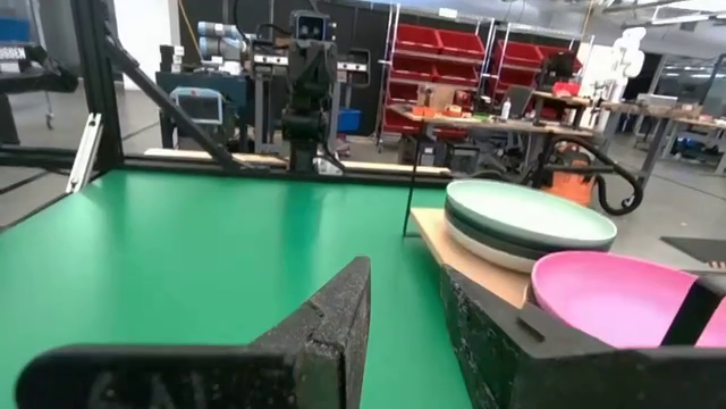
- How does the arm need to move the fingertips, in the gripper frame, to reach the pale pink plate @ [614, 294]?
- Right 229 mm, down 147 mm, forward 201 mm.
